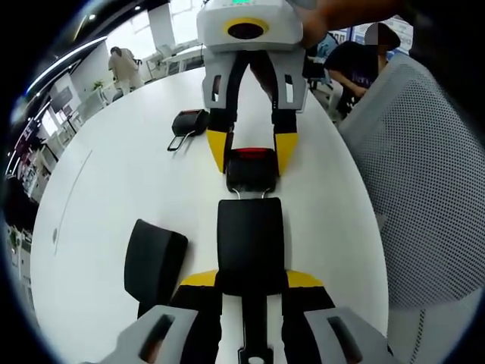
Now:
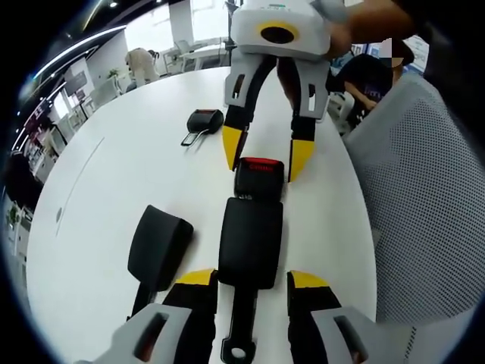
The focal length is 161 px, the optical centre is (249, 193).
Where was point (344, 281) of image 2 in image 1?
[354, 276]
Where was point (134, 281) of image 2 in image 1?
[133, 301]
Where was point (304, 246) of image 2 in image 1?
[308, 245]
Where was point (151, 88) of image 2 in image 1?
[135, 96]
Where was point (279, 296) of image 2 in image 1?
hidden
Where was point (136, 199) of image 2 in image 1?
[127, 211]
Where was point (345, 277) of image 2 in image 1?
[355, 271]
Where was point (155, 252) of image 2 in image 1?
[150, 268]
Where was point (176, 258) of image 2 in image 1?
[173, 271]
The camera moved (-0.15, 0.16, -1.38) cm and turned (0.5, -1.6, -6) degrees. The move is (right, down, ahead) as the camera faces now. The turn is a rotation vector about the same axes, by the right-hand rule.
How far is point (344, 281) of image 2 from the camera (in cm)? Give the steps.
In image 1: (354, 276)
Lens distortion: too large to triangulate
Estimated depth ≈ 13.2 cm
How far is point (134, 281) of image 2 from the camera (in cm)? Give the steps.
In image 1: (133, 301)
Lens distortion: too large to triangulate
Estimated depth ≈ 13.2 cm
